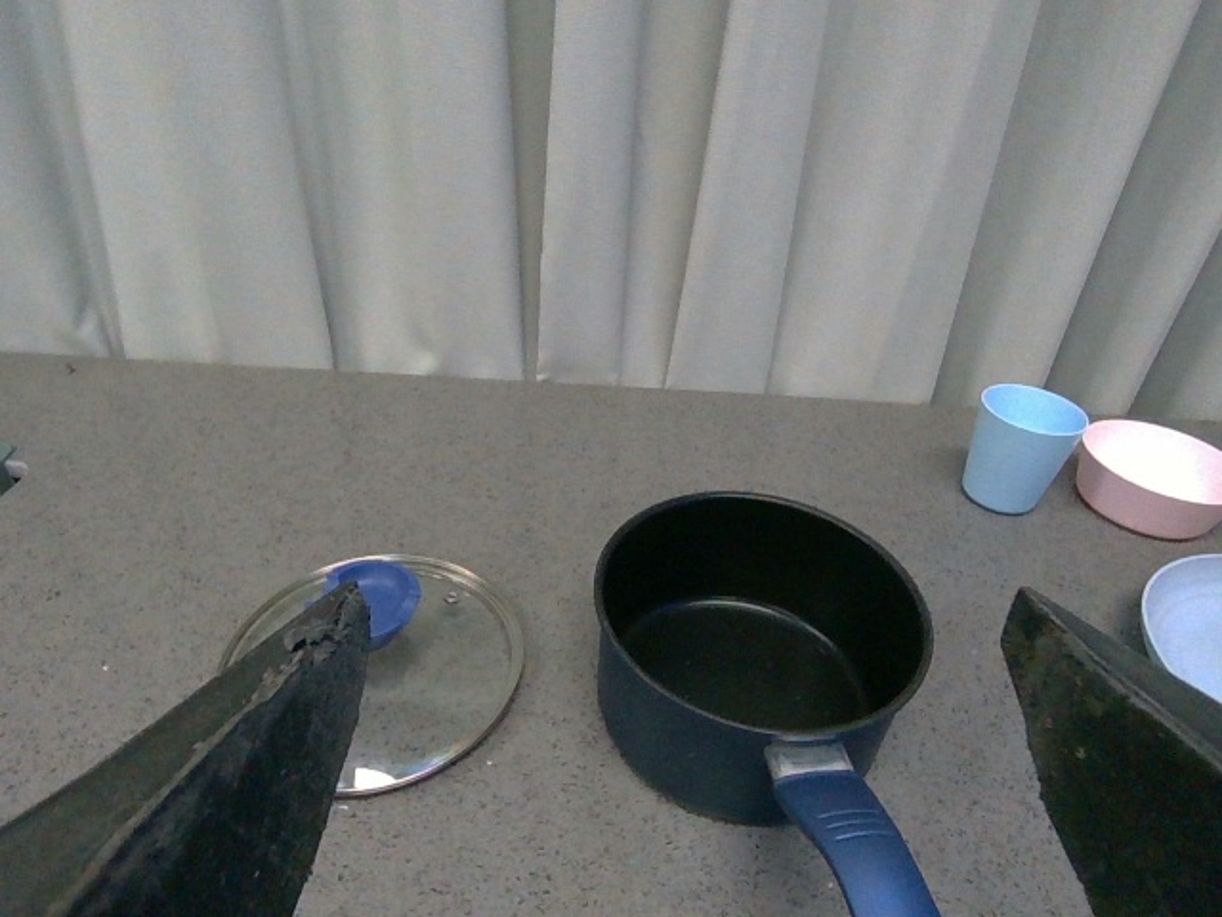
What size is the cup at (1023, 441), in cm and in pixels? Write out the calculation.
True size ≈ 10.6 cm
Edges: (1000, 513), (1041, 389)
Size in pixels = √((1041 - 1000)² + (513 - 389)²) = 131 px
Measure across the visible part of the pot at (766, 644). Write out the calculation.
True size ≈ 14.3 cm
Edges: (602, 708), (906, 702)
Size in pixels = √((906 - 602)² + (708 - 702)²) = 304 px
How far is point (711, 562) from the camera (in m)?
0.471
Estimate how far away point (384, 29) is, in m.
0.573
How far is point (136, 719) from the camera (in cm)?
39.9
